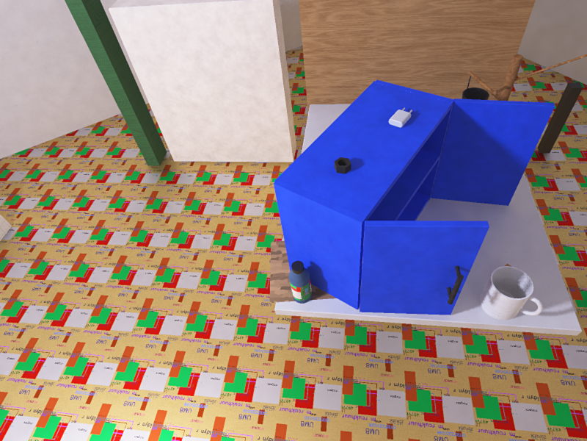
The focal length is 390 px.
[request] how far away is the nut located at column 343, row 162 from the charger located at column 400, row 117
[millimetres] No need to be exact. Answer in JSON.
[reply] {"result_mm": 196}
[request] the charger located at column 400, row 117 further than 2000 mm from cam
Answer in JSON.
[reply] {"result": false}
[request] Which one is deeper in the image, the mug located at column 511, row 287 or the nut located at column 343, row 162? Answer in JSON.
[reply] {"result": "mug"}
